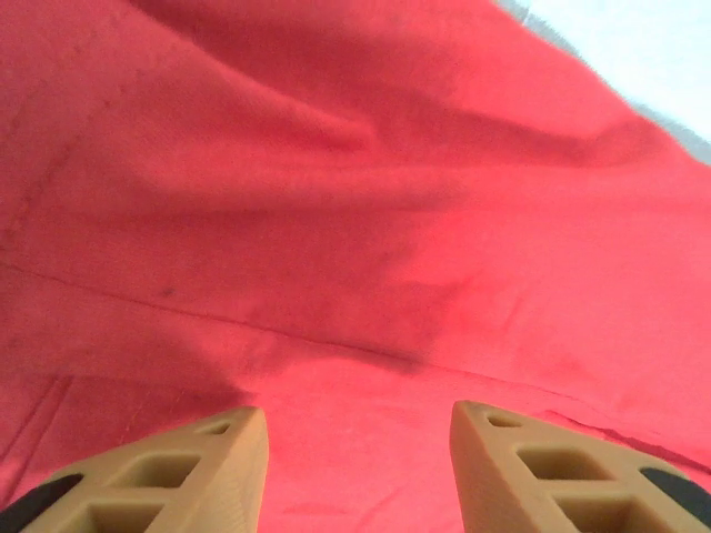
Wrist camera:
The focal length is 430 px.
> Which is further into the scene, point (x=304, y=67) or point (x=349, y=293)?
point (x=349, y=293)
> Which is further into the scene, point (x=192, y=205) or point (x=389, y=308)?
point (x=389, y=308)
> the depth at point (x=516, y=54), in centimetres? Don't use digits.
ten centimetres
